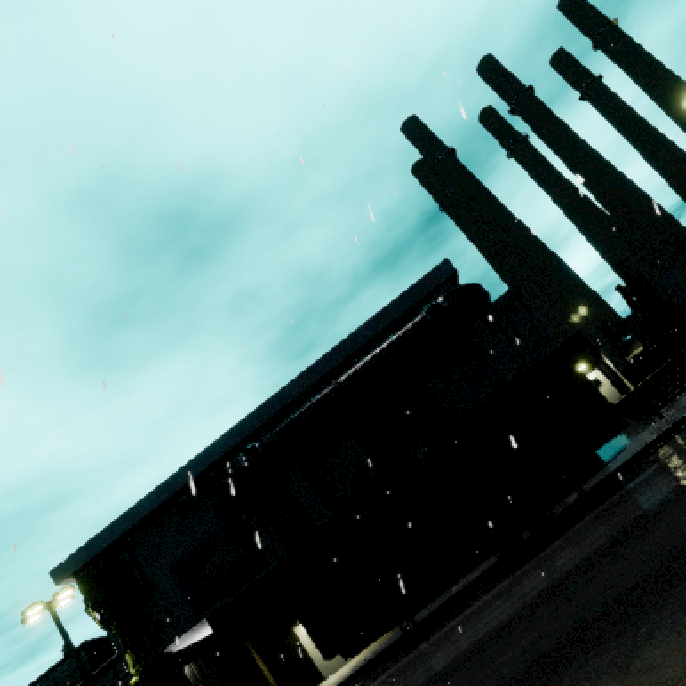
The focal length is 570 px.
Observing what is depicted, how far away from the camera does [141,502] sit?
25028mm

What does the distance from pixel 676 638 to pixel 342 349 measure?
20004mm

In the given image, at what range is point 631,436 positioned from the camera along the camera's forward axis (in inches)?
897

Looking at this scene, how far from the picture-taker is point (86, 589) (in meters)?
25.2

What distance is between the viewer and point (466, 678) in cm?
888

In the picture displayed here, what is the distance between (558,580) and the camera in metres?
10.5

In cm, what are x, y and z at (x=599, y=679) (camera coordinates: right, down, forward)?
(263, 344, 532)

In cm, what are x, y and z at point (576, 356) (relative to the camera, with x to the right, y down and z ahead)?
(1551, 103, 3616)

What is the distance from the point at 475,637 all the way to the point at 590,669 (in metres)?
6.07

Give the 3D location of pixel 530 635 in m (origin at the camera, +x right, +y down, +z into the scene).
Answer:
(3.01, 4.68, 8.47)

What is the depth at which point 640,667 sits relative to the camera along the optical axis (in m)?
4.94

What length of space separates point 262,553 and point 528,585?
14869 millimetres

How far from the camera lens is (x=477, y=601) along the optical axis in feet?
49.5

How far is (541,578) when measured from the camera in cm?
1180

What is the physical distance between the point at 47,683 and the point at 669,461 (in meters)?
41.8

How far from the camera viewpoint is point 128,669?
2389 cm
